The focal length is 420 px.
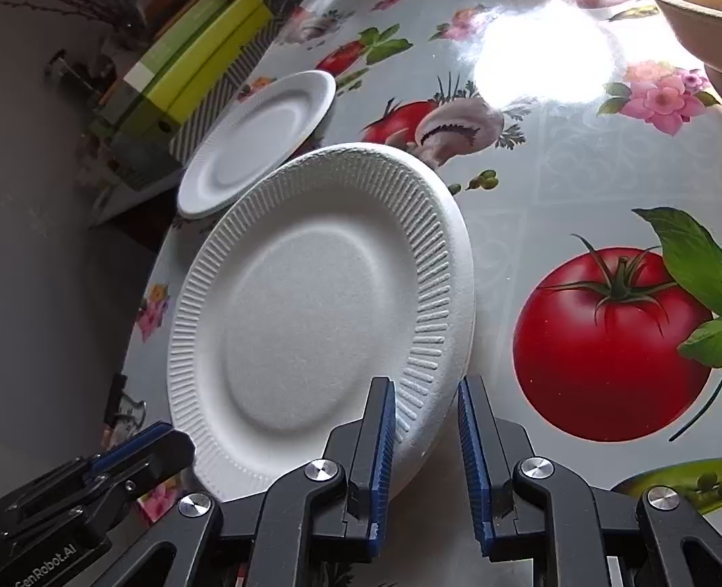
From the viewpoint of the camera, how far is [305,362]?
0.170 metres

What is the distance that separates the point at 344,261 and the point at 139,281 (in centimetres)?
108.1

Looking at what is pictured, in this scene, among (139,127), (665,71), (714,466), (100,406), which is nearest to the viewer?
(714,466)

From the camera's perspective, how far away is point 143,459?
0.516 ft

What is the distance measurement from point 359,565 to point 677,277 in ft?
0.497

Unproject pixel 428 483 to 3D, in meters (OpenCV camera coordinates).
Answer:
(0.021, 0.066, 0.131)

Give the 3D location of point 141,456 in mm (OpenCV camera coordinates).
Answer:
(-101, 72, 158)

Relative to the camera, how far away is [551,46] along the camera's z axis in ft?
0.632

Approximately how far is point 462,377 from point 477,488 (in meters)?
0.049

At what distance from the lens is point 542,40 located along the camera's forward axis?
20.0cm

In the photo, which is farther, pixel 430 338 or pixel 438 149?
pixel 438 149

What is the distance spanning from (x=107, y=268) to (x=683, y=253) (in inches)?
46.93

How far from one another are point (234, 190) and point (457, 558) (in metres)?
0.291

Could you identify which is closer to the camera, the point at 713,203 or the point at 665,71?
the point at 713,203

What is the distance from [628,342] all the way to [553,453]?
0.042 metres

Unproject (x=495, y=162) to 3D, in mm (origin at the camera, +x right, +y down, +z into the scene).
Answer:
(61, -61, 178)

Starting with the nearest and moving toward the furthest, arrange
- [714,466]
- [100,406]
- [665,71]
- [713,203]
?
[714,466], [713,203], [665,71], [100,406]

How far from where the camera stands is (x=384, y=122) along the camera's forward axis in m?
0.249

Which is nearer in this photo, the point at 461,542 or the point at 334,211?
the point at 461,542

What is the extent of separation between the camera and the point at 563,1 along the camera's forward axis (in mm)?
207

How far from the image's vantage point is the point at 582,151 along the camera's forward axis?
0.495ft

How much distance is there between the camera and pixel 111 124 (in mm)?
561

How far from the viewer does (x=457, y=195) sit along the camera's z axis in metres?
0.182
